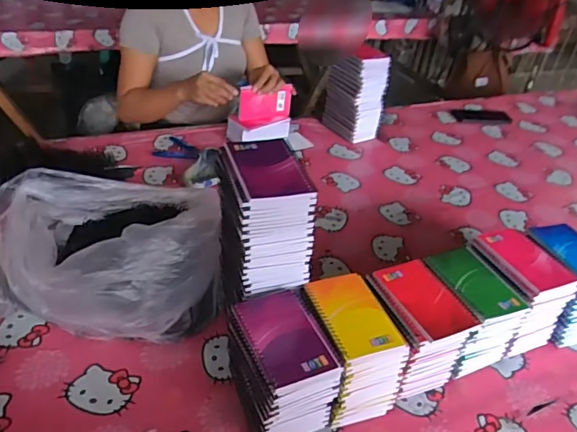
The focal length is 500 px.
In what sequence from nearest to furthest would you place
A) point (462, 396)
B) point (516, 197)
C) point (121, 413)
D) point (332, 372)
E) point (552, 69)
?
point (332, 372)
point (121, 413)
point (462, 396)
point (516, 197)
point (552, 69)

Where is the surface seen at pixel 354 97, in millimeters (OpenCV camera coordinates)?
(168, -304, 1270)

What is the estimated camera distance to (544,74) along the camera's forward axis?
2.30 meters

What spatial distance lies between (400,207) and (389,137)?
34.4 centimetres

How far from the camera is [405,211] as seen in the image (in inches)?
42.36

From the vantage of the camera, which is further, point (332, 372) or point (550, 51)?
point (550, 51)

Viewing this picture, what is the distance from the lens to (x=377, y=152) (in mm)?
1311

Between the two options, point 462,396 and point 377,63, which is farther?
point 377,63

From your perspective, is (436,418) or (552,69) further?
(552,69)

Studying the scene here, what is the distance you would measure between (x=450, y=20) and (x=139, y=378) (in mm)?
2471

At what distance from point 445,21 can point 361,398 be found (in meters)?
2.49

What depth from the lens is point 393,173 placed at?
47.94 inches

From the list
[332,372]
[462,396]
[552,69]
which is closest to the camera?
[332,372]

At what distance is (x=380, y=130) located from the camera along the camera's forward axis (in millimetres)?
1395

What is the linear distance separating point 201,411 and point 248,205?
11.35 inches

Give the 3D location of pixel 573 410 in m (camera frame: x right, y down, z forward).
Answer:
(0.408, 0.278, 0.715)

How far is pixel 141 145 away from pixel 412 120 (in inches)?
30.86

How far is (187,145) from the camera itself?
1.23 meters

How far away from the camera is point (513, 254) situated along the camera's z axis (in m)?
0.76

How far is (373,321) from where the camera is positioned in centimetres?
62.3

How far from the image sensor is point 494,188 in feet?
3.94

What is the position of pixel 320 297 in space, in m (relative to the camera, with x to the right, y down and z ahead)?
(0.041, 0.107, 0.650)

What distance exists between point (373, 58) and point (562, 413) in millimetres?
862
